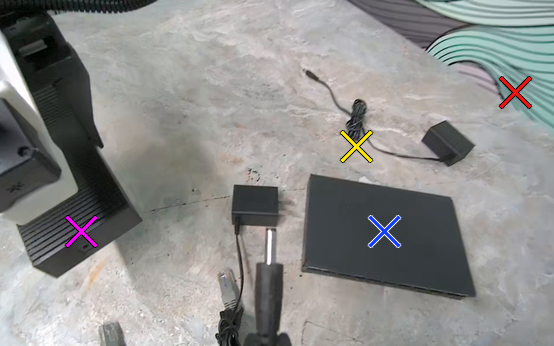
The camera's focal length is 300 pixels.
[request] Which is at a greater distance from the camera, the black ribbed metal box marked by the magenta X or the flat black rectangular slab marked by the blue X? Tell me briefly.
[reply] The flat black rectangular slab.
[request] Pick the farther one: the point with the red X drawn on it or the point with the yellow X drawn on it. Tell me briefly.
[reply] That's the point with the red X drawn on it.
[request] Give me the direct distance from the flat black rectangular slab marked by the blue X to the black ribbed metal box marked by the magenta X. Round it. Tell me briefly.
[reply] 0.26 metres
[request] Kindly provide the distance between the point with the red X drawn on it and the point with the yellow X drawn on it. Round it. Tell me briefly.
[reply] Somewhere around 0.32 metres.
